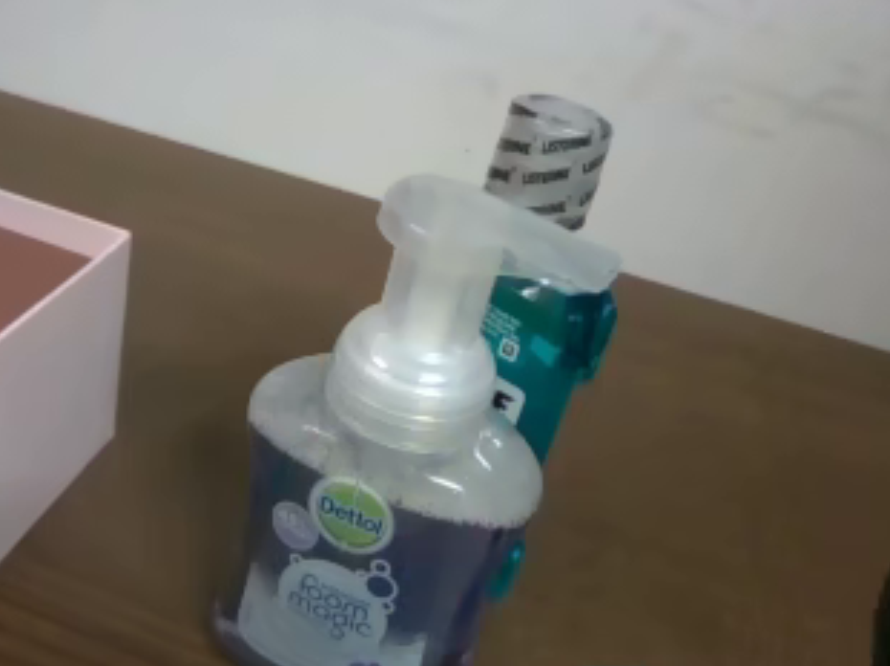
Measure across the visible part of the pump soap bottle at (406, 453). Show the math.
Physical size ~ 8.1 cm
Edge pixels: (251, 396), (537, 501)
Apparent size = sqrt((537 - 251)**2 + (501 - 396)**2) = 305 px
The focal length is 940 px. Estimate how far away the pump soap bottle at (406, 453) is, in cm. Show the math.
Depth = focal length * physical size / apparent size = 940 * 8.1 / 305 = 25.0 cm
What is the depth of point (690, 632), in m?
0.347
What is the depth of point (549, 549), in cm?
37.0
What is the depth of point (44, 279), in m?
0.343
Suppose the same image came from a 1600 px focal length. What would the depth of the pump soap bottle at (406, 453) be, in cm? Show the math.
Depth = focal length * physical size / apparent size = 1600 * 8.1 / 305 = 42.5 cm
